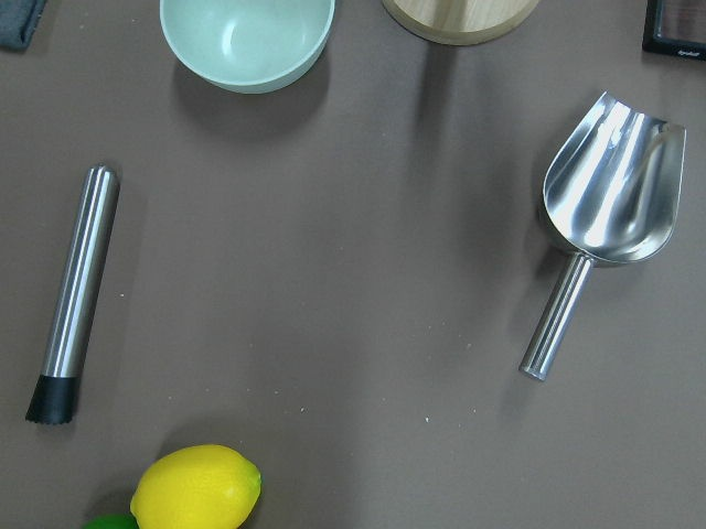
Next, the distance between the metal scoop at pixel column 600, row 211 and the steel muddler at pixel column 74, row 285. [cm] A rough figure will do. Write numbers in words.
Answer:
forty-one centimetres
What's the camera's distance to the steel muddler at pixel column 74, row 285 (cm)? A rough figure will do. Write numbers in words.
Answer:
forty centimetres
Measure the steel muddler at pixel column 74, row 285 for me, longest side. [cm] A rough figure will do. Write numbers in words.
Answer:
twenty-one centimetres
